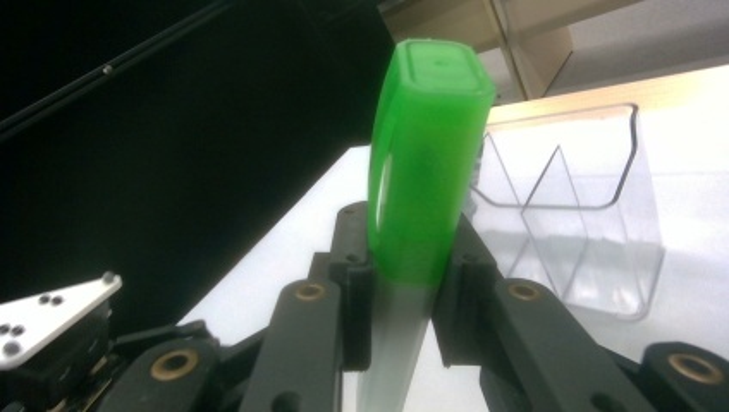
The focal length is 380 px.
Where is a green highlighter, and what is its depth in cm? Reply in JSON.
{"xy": [439, 91], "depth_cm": 6.0}
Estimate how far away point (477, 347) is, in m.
0.08
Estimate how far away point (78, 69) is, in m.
0.99
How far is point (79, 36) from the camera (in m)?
1.00
